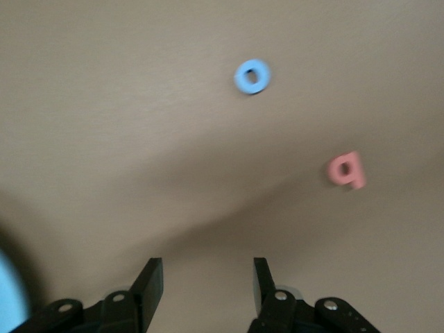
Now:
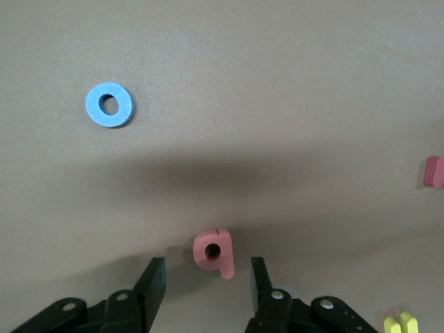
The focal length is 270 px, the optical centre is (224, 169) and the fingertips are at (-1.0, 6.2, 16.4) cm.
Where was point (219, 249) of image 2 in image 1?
[350, 165]
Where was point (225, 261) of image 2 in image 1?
[356, 173]
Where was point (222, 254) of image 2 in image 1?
[353, 168]
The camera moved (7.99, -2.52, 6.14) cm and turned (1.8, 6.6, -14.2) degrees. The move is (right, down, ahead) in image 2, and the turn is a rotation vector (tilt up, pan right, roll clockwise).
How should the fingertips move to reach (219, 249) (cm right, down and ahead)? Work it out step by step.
Same point in image 1: (350, 165)
Lens distortion: small
Without the rotation = (350, 165) rotated by (-1.8, -6.6, 14.2) degrees = (311, 199)
Shift in x = 311 - 219 = 92 px
Pixels from centre = 311 - 224 = 87 px
Depth = (focal length * move right - pixels from centre * move ahead) / shift = (270 * 7.99 - 87 * 6.14) / 92 = (2157.3 - 534.18) / 92 = 1623.12 / 92 = 17.6 cm
Right of the camera = (x - centre x) * depth / focal length = (219 - 224) * 17.6 / 270 = -0.3 cm
Down from the camera = (y - centre y) * depth / focal length = (249 - 169) * 17.6 / 270 = 5.2 cm
From the fingertips = (right, down, depth) - fingertips = (-0.3, 5.2, 17.6) - (-1.0, 6.2, 16.4) = (0.7, -1.0, 1.2) cm
If I closed now, would that point be between the fingertips? maybe
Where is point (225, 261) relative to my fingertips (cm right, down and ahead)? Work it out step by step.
Same point in image 1: (356, 173)
Lens distortion: small
Without the rotation = (356, 173) rotated by (-1.8, -6.6, 14.2) degrees = (314, 208)
Shift in x = 314 - 225 = 89 px
Pixels from centre = 314 - 224 = 90 px
Depth = (focal length * move right - pixels from centre * move ahead) / shift = (270 * 7.99 - 90 * 6.14) / 89 = (2157.3 - 552.6) / 89 = 1604.7 / 89 = 18.0 cm
Right of the camera = (x - centre x) * depth / focal length = (225 - 224) * 18.0 / 270 = 0.1 cm
Down from the camera = (y - centre y) * depth / focal length = (261 - 169) * 18.0 / 270 = 6.1 cm
From the fingertips = (right, down, depth) - fingertips = (0.1, 6.1, 18.0) - (-1.0, 6.2, 16.4) = (1.1, -0.1, 1.6) cm
If I closed now, would that point be between the fingertips? no
